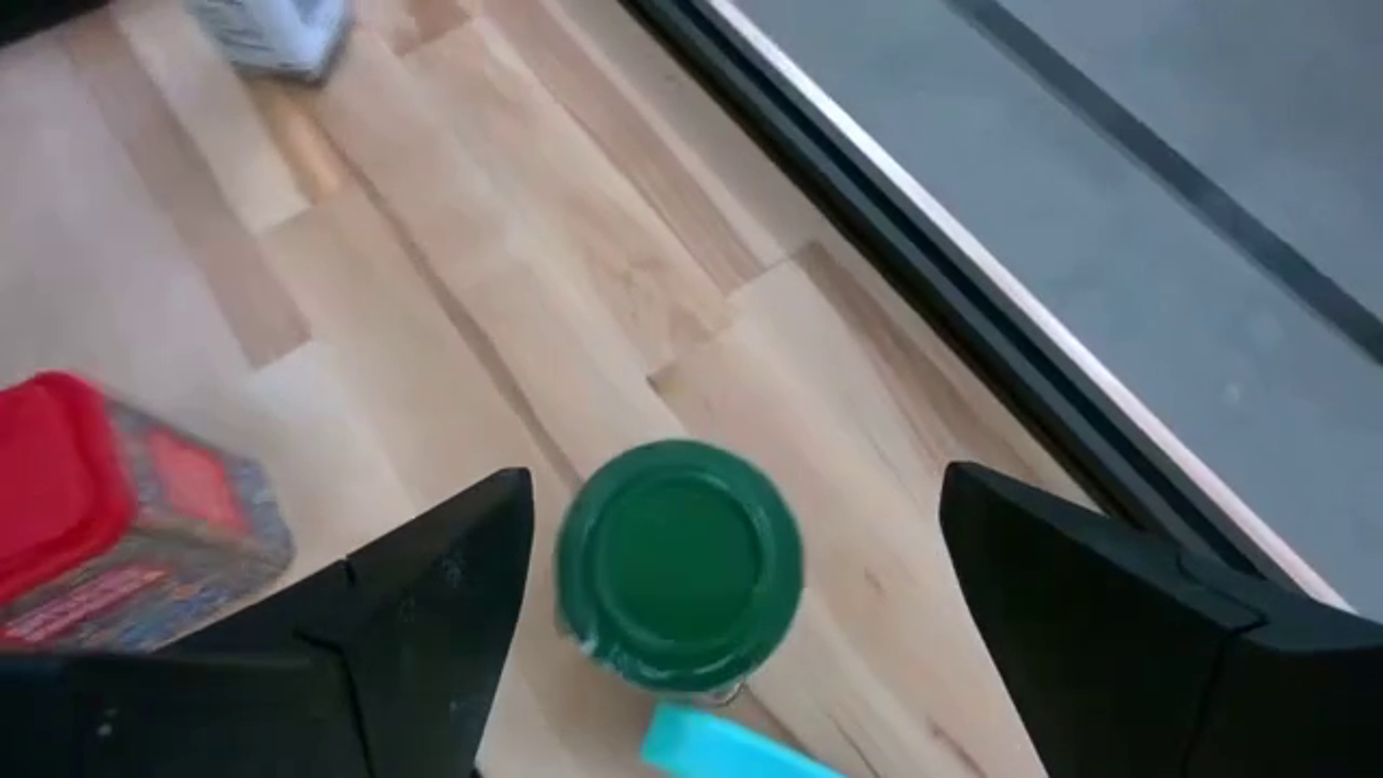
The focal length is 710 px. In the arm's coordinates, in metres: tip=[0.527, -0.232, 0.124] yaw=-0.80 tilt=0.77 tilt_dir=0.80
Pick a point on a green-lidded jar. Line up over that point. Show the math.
Green-lidded jar: pixel (681, 567)
Spot straight below the gripper: (750, 530)
Offset right in the picture ≈ -0.012 m
Offset up in the picture ≈ -0.007 m
Picture right, in the arm's axes = (cos(yaw), sin(yaw)) = (cos(-0.80), sin(-0.80)) = (0.697, -0.717)
Picture up, in the arm's axes = (-sin(yaw), cos(yaw)) = (0.717, 0.697)
Move = offset right × picture right + offset up × picture up = -0.012 × (0.697, -0.717) + (-0.007) × (0.717, 0.697) = (-0.013, 0.004) m
Target = tip + move = (0.527, -0.232) + (-0.013, 0.004) = (0.514, -0.228) m
Length of the move = √((-0.013)² + 0.004²) = 0.014 m
Lined up to begin with (within 0.02 m)? 0.014 < 0.02, so yes
